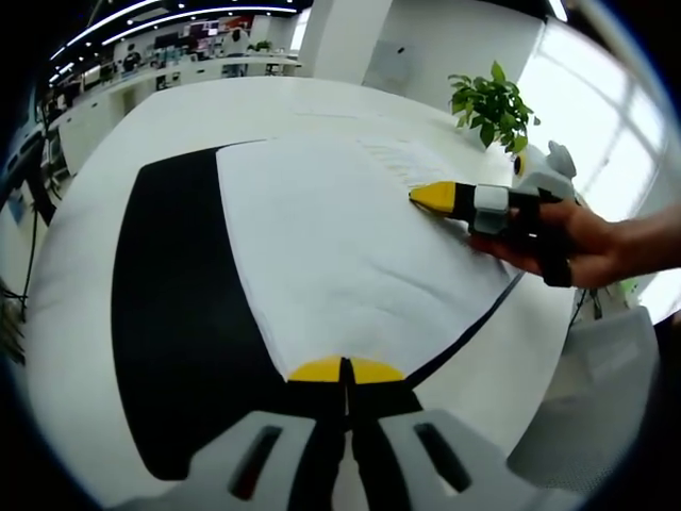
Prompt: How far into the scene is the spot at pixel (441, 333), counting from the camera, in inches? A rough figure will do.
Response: about 6 in

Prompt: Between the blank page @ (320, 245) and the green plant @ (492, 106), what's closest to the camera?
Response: the blank page

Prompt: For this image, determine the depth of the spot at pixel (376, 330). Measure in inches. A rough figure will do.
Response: about 5 in

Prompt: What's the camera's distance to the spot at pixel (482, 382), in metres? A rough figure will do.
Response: about 0.13 m

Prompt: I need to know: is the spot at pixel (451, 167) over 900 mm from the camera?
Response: nope

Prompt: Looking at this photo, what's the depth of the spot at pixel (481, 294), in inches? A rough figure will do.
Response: about 7 in

